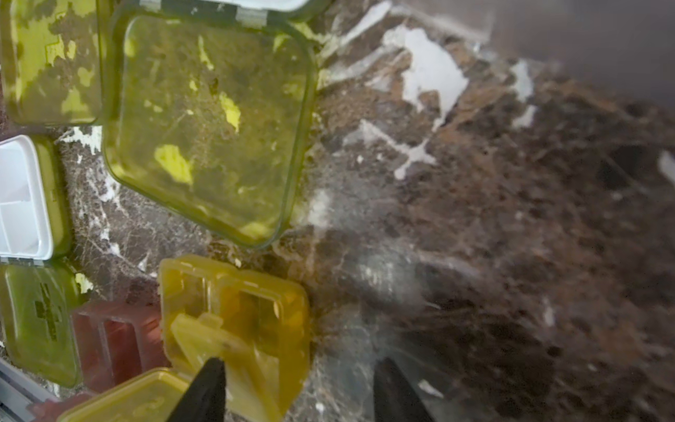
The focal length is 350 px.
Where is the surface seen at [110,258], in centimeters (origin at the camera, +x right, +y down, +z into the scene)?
(-12.2, 2.4, 17.8)

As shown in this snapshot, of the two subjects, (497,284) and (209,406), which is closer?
(209,406)

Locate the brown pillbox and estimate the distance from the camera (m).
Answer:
[119,340], 0.158 m

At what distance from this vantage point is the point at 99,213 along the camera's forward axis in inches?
6.90

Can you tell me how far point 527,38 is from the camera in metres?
0.084

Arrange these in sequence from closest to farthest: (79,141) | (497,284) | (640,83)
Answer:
1. (640,83)
2. (497,284)
3. (79,141)

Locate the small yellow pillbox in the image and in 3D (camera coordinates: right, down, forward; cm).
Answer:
(233,296), at (-3.7, 2.7, 12.1)

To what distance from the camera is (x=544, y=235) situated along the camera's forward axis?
9.6cm

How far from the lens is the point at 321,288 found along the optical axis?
0.126 m

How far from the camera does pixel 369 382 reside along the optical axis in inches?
4.98

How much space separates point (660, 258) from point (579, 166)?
24 millimetres

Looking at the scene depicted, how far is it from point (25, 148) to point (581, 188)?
242mm

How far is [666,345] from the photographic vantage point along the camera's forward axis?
9.2 cm

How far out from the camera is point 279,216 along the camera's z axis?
0.414 feet

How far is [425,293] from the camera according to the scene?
11.2 cm

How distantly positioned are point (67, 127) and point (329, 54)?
161 millimetres

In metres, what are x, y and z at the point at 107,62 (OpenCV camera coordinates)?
(-0.105, -0.063, 0.144)

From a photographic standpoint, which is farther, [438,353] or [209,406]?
[438,353]

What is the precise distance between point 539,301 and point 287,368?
7.5 centimetres
